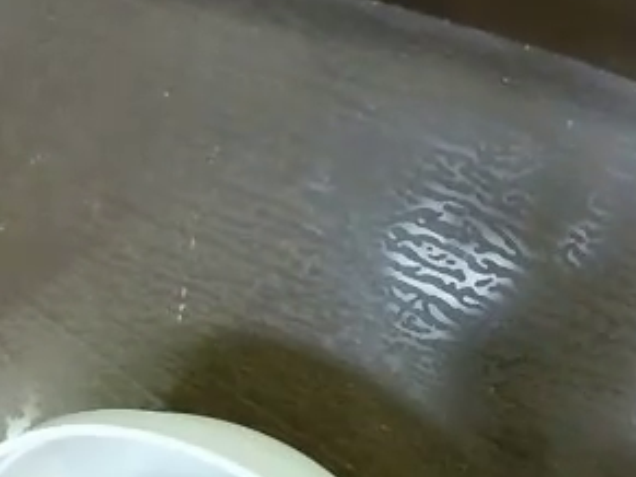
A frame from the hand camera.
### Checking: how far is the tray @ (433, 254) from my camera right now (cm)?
16.3 centimeters

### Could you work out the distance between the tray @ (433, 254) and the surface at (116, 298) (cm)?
7.6 centimeters

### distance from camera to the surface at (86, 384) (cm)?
19.0 centimeters

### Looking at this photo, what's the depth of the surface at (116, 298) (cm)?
18.5 centimeters

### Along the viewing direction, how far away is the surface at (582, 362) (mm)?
156 millimeters

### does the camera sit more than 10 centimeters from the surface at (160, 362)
Yes

